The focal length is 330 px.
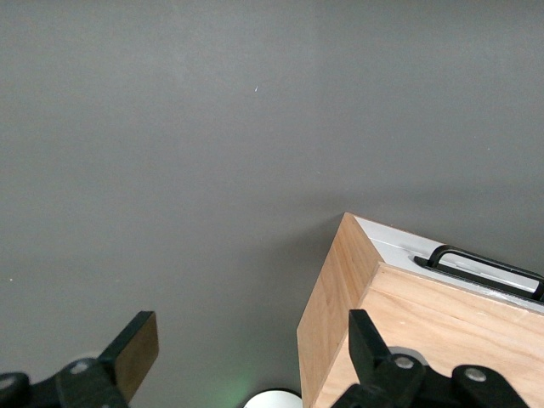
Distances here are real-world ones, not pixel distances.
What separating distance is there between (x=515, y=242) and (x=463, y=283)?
0.878 feet

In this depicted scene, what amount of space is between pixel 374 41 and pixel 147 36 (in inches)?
13.75

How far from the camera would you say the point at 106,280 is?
62.6 cm

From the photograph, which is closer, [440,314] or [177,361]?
[440,314]

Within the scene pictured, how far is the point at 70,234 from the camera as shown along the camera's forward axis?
1.971ft

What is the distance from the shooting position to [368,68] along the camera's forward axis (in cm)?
51.2

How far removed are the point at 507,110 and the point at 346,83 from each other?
0.265 metres

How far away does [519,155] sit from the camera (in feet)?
1.784

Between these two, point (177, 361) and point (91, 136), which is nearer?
point (91, 136)

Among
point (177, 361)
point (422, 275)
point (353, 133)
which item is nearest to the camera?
point (422, 275)

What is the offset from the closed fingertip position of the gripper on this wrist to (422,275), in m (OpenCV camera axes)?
(0.184, 0.018, 0.220)

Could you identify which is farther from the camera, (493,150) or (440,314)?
(493,150)

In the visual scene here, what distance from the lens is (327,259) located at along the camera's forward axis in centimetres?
59.1

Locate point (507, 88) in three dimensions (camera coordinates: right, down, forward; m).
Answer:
(0.367, -0.188, 0.516)

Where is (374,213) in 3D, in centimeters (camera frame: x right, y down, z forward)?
(17.5, 1.1, 57.8)

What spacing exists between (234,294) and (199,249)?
11.1 centimetres

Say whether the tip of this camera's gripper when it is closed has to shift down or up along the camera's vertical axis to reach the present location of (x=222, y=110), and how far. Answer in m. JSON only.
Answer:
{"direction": "up", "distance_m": 0.219}

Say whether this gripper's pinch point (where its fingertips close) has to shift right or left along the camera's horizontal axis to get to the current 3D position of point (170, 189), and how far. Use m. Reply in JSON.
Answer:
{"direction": "left", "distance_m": 0.171}

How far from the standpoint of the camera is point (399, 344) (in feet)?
1.325

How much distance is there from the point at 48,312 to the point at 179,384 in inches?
11.95

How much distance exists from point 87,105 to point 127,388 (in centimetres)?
53.7

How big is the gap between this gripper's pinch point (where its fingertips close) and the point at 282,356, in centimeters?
55.9

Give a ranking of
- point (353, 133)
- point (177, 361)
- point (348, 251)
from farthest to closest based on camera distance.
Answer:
point (177, 361)
point (353, 133)
point (348, 251)

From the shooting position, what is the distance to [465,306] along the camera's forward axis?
0.386 meters

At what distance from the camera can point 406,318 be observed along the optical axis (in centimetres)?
39.3

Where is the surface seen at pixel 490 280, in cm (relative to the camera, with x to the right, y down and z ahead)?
(29.5, 9.9, 44.5)

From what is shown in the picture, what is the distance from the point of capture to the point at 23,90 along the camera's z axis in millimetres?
531
